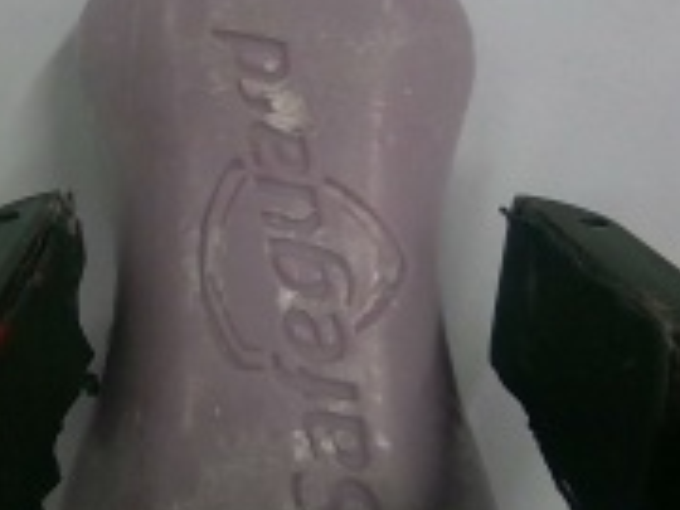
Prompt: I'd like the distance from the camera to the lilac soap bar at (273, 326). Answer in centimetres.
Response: 8.7 centimetres

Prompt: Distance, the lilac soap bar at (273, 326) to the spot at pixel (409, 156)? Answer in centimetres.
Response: 2.5 centimetres

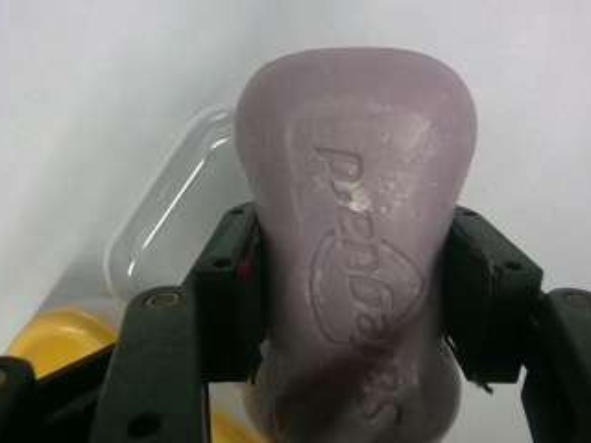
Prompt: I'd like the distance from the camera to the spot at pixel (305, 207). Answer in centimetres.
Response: 8.0 centimetres

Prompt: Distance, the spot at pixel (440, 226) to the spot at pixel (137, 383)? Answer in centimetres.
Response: 6.2 centimetres

